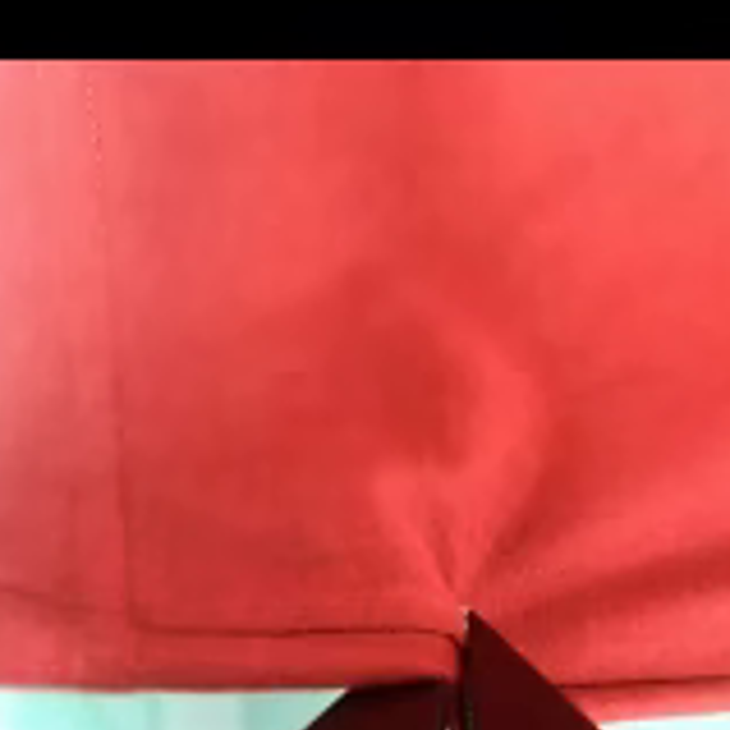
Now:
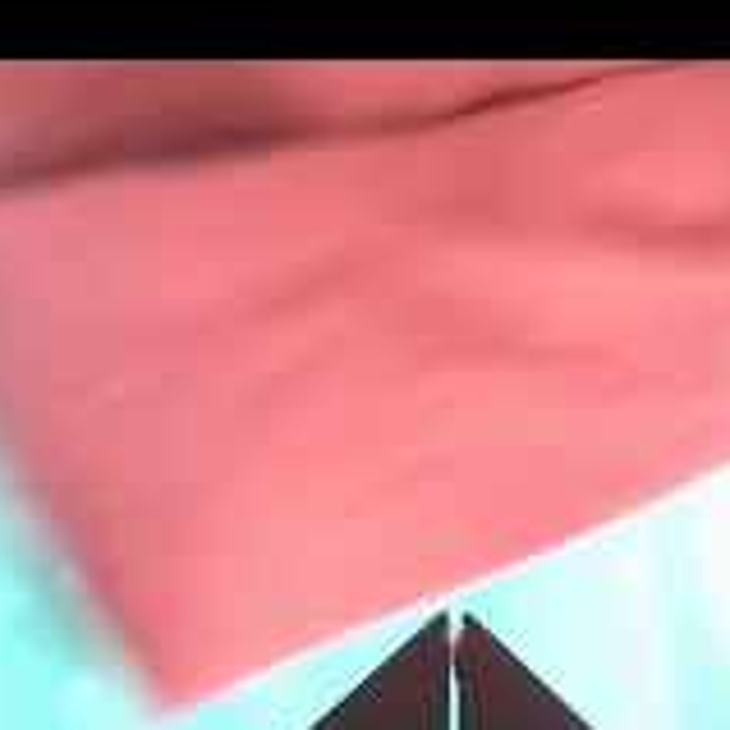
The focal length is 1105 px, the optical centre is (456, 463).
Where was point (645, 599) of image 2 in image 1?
out of view
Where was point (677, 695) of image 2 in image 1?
out of view
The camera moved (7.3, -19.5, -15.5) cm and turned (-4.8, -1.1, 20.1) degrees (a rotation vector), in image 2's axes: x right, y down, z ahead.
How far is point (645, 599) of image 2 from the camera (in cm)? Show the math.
In image 1: out of view, so can't triangulate
Depth by eye ≈ 40.2 cm
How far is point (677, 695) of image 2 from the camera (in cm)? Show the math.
In image 1: out of view, so can't triangulate
Depth by eye ≈ 43.1 cm
